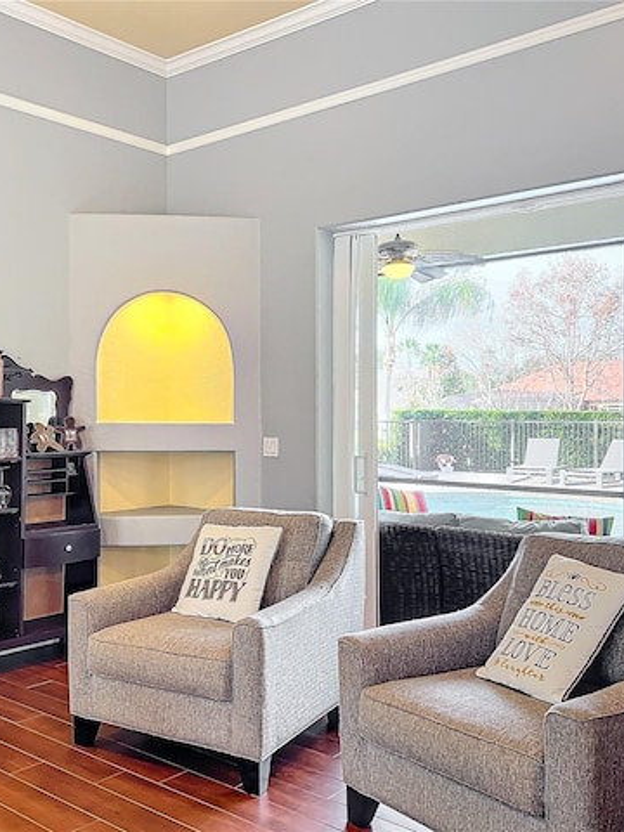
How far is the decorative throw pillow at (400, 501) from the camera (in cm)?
597.1
